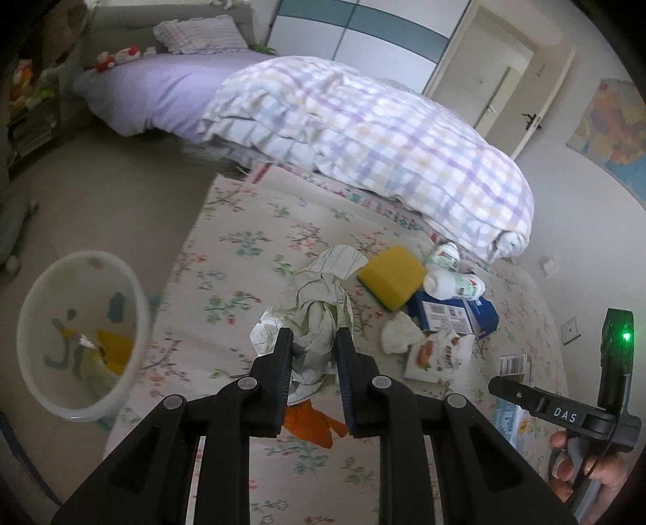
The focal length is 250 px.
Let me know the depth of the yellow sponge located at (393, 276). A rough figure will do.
0.26 m
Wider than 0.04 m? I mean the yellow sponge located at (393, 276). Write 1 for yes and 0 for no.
1
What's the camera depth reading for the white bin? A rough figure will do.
0.20 m
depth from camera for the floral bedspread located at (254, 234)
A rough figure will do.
0.28 m
